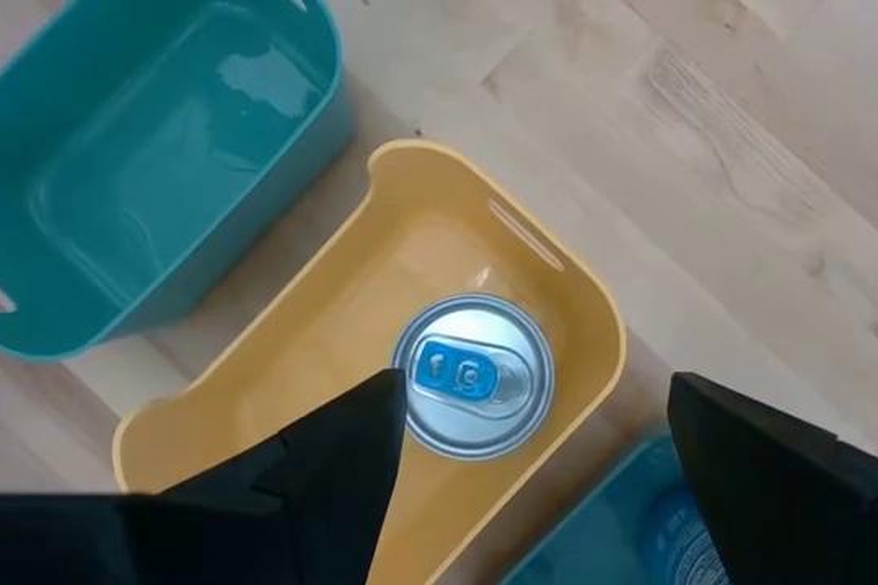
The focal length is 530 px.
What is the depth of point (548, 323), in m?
0.30
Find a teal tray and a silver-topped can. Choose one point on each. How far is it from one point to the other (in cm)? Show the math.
Teal tray: pixel (160, 121), depth ≈ 30.2 cm
Silver-topped can: pixel (473, 351), depth ≈ 16.4 cm
Gap in the image plane ≈ 21.9 cm
Depth gap = 30.2 − 16.4 = 13.8 cm
Distance = √(gap in the image plane² + depth gap²) = √(21.9² + 13.8²) = 25.9 cm
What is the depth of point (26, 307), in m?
0.25
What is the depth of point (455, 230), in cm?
30.0
